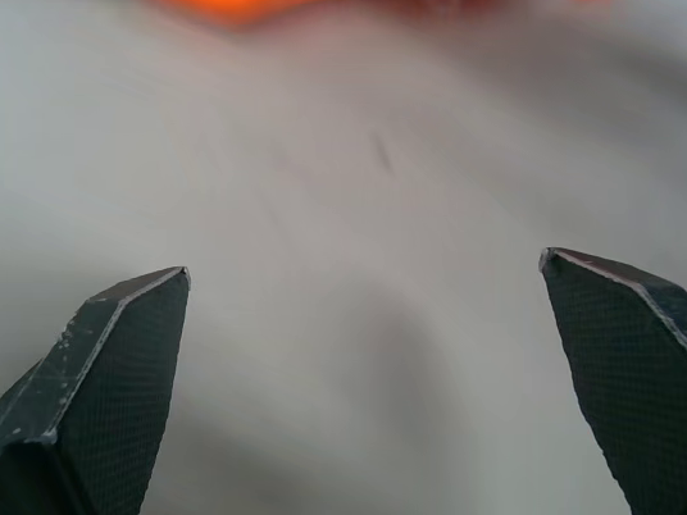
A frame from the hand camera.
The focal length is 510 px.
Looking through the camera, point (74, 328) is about 7 cm away.
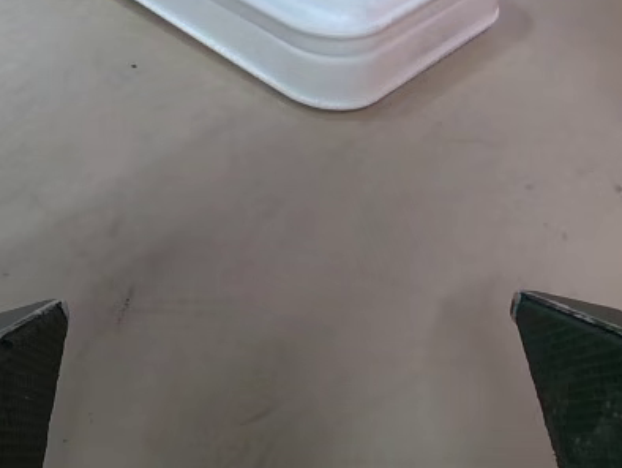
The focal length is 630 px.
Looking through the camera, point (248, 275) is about 13 cm away.
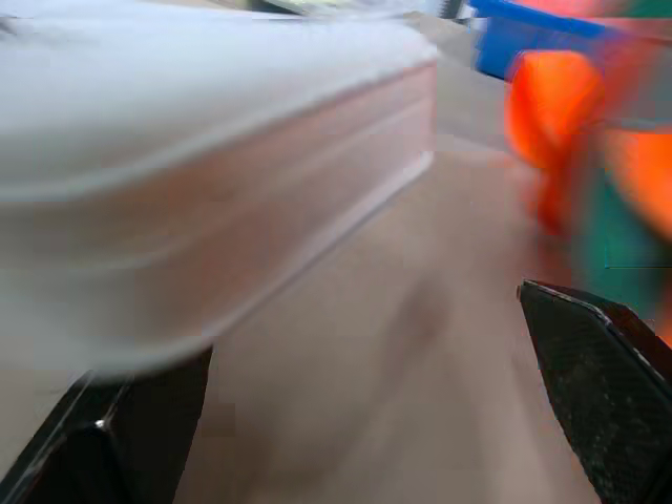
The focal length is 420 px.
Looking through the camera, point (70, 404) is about 6 cm away.
